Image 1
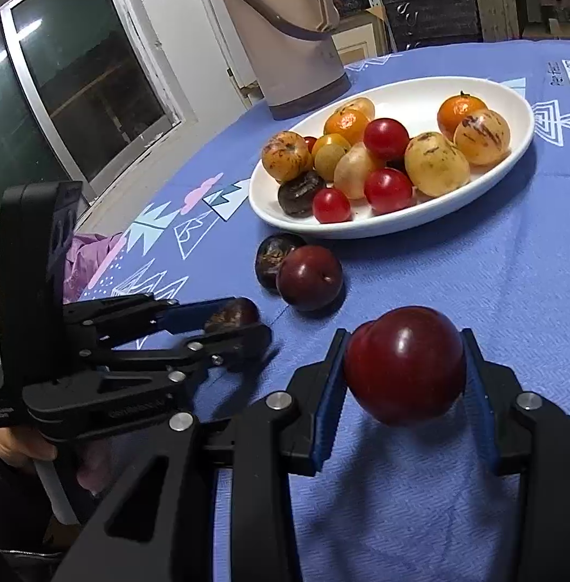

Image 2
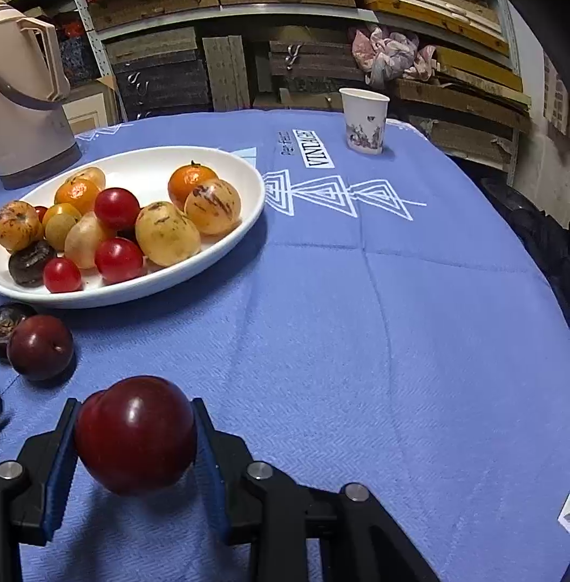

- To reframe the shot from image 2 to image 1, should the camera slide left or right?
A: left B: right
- A: left
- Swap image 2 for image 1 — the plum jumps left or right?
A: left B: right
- B: right
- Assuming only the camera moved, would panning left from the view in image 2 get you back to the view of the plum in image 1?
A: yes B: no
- A: yes
